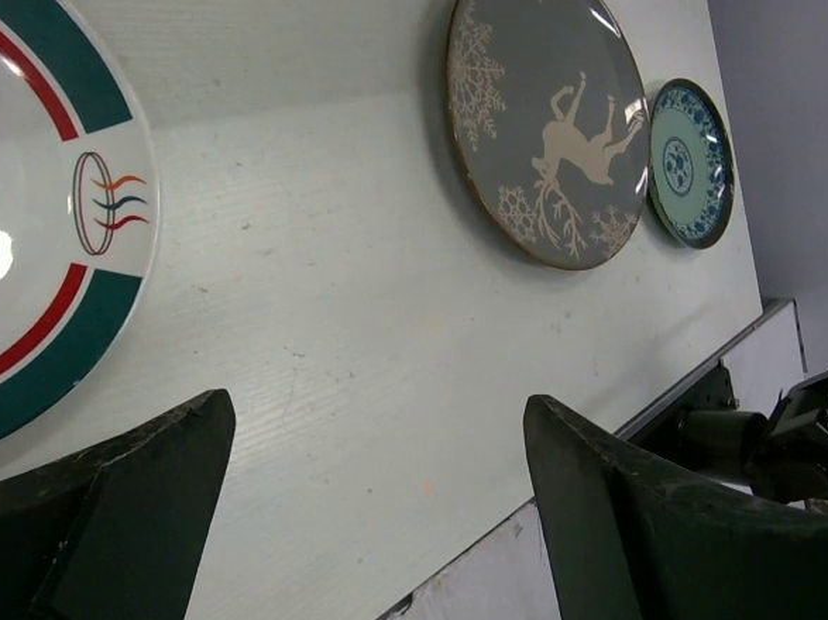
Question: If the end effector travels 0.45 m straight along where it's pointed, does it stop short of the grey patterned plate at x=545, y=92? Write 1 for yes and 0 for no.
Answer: 0

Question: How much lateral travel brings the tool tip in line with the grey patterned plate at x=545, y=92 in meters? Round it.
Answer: Looks like 0.11 m right.

